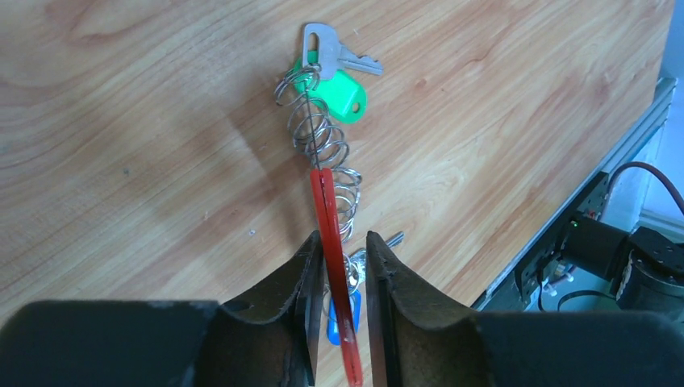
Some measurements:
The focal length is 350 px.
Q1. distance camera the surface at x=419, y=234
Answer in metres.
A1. ~0.269 metres

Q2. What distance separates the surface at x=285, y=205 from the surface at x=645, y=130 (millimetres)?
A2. ~587 millimetres

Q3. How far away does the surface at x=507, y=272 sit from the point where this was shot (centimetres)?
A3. ~39.7 centimetres

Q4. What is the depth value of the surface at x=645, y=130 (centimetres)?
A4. ~51.3 centimetres

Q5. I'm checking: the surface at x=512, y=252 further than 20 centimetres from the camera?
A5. Yes

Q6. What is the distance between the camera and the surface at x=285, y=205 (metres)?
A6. ~0.186 metres

